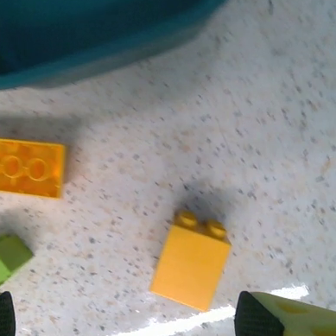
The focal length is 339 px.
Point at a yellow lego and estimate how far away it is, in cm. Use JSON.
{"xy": [189, 262], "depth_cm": 17.2}
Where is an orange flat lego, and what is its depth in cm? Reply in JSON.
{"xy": [13, 166], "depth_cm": 19.9}
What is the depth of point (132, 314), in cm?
21.3
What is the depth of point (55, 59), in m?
0.205
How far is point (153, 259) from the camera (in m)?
0.208
